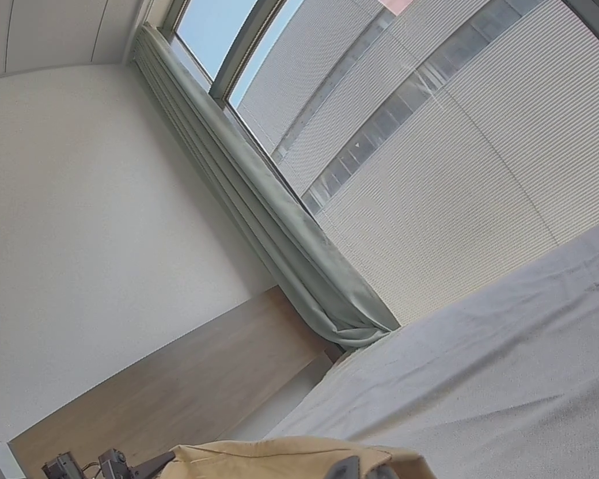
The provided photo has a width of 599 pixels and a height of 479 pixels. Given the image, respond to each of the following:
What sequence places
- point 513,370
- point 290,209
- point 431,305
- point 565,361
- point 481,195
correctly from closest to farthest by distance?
point 565,361
point 513,370
point 481,195
point 431,305
point 290,209

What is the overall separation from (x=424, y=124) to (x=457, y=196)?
300 millimetres

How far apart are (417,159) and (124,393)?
1338 millimetres

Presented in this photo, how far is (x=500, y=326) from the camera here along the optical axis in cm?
50.1

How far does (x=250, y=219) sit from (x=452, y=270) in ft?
3.08

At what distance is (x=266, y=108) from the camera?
1.53 metres

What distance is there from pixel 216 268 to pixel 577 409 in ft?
4.63

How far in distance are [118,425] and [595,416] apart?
115.9 centimetres

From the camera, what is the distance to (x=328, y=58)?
1252mm

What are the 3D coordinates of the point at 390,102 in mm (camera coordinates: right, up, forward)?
(334, 551, 1120)

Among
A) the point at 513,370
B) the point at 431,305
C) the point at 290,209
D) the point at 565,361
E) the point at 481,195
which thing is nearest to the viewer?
the point at 565,361

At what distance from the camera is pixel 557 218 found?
779 mm

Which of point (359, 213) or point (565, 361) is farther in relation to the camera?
point (359, 213)

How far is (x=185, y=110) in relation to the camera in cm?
165.2

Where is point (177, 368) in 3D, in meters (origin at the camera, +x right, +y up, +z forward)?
(-0.460, -0.445, 1.003)

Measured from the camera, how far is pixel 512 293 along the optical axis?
609 millimetres

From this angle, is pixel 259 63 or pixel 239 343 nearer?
pixel 239 343

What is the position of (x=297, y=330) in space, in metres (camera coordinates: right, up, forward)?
(-0.017, -0.415, 1.336)

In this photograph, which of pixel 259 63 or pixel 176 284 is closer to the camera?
pixel 176 284

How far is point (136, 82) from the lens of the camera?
193.9 centimetres

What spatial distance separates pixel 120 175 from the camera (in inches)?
57.74

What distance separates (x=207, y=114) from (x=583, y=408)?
1776 millimetres

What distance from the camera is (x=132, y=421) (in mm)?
816
